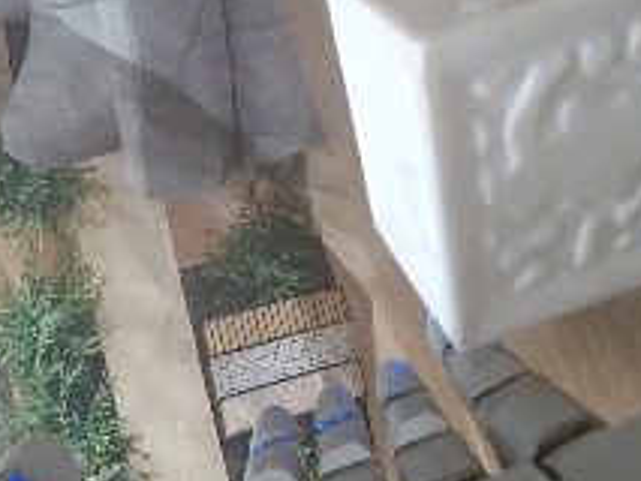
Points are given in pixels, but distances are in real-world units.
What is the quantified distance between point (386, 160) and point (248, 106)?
0.512 metres

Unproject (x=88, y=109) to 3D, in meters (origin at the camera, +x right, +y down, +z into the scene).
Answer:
(-0.204, -0.101, 0.622)

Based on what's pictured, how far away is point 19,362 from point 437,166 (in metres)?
0.532

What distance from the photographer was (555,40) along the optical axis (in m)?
0.103

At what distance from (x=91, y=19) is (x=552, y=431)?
0.662 metres

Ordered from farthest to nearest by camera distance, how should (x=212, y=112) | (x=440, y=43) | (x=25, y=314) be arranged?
(x=212, y=112) → (x=25, y=314) → (x=440, y=43)

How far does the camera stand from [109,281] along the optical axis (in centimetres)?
56.4

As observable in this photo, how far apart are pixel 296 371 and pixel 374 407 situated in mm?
70

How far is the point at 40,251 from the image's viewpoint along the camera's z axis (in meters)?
0.571

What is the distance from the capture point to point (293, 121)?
2.038 ft

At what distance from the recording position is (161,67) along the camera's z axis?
26.03 inches

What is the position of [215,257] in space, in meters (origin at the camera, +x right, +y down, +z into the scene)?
(-0.088, 0.016, 0.571)

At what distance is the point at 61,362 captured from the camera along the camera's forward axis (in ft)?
1.813

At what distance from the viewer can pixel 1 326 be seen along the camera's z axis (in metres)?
0.561

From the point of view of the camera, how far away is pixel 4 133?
0.603 meters

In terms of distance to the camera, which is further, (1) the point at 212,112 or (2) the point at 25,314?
(1) the point at 212,112

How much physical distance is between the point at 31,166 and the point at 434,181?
548mm

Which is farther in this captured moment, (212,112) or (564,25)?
(212,112)

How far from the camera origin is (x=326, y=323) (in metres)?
0.565

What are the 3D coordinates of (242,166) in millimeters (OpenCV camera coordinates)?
(-68, -54, 603)

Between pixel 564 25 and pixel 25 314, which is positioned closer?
pixel 564 25

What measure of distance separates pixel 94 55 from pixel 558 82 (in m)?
0.623

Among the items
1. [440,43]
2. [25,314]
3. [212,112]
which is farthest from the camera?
[212,112]
